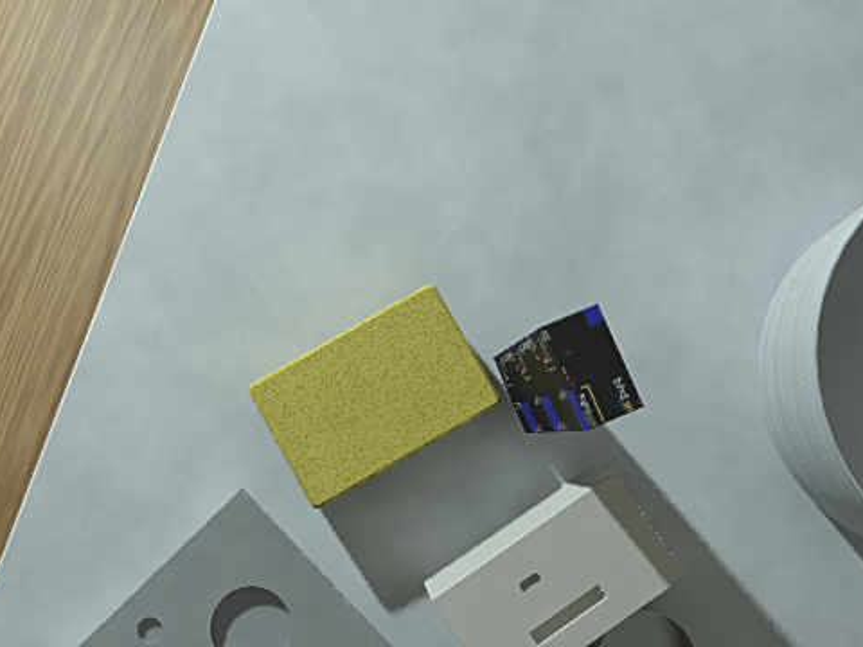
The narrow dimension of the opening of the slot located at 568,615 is 8 mm.
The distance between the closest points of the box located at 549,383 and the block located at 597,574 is 30 mm.
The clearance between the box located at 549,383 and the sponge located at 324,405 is 10 mm.
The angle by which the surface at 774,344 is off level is 83 deg.
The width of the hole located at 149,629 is 13 mm.
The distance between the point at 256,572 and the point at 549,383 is 196 mm.
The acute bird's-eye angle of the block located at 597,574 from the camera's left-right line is 34 deg.
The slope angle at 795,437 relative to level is 84 deg.
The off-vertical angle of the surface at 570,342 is 90 deg.
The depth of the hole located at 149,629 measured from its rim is 3 mm.
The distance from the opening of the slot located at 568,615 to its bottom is 3 mm.
